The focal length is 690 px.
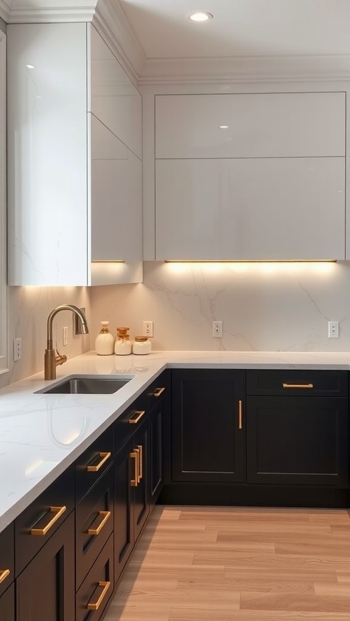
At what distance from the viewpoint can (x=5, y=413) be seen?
245 cm

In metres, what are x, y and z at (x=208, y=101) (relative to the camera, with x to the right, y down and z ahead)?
(0.21, -1.28, 4.21)

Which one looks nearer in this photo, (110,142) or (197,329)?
(110,142)

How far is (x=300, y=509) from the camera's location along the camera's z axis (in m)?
4.00

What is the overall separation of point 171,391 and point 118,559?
1.37 metres

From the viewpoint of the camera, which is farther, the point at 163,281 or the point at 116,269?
the point at 163,281

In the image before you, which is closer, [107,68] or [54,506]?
[54,506]

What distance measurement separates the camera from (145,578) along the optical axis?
10.0 feet

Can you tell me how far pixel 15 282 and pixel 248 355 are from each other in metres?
1.75

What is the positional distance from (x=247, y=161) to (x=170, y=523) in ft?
7.11

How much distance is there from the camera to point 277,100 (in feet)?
13.7

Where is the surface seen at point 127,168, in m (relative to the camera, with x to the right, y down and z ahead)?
(-0.26, -0.78, 3.80)

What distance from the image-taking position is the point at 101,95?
3168 millimetres

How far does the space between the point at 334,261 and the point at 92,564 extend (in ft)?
8.88

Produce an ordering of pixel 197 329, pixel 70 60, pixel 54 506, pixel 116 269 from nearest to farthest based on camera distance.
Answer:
1. pixel 54 506
2. pixel 70 60
3. pixel 116 269
4. pixel 197 329

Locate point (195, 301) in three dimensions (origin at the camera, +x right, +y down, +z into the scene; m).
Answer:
(0.14, -0.06, 4.48)

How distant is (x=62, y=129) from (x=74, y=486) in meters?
1.64

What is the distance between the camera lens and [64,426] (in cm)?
227

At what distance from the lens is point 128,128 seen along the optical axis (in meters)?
3.82

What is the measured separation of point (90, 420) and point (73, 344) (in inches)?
69.6

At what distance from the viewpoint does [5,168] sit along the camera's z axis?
3014 millimetres

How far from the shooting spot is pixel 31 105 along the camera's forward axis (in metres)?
3.00

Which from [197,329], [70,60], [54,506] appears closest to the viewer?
[54,506]
